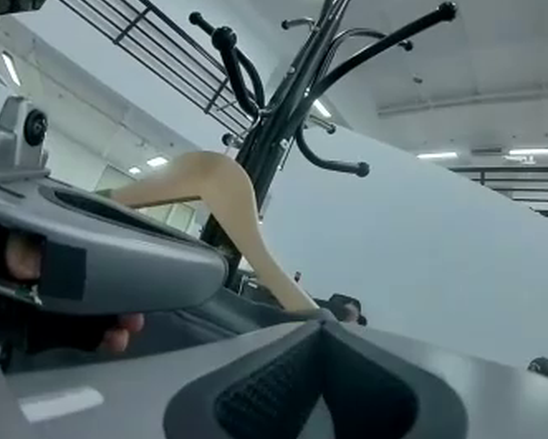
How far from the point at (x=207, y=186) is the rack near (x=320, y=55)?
259 millimeters
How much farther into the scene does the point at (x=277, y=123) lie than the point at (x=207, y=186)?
66 millimeters
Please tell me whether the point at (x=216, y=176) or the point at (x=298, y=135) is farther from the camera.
the point at (x=298, y=135)
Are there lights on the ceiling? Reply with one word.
Yes
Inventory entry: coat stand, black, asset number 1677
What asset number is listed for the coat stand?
Asset number 1677
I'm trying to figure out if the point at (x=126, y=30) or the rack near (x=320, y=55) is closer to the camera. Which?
the rack near (x=320, y=55)
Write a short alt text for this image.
A wooden hanger in front of a black coat stand, seen from a low angle past a grey gripper.
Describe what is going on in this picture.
A grey gripper is seen up close in a bright indoor room, with some fingertips showing at the left. Beyond it are a light wooden clothes hanger and a black coat stand with curved arms. Pale walls, black metal bars and ceiling lights fill the background.
